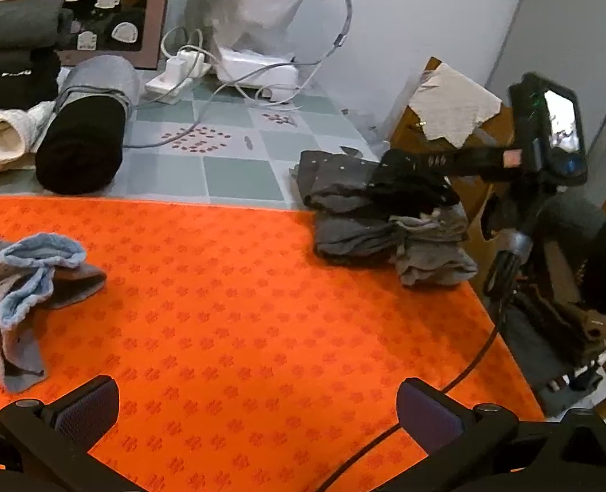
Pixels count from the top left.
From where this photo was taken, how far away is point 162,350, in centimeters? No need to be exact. Around 32 cm.
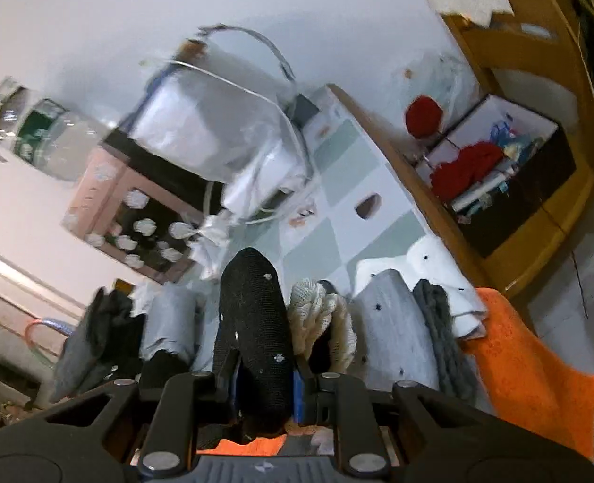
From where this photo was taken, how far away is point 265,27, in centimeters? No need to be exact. Around 74 cm.
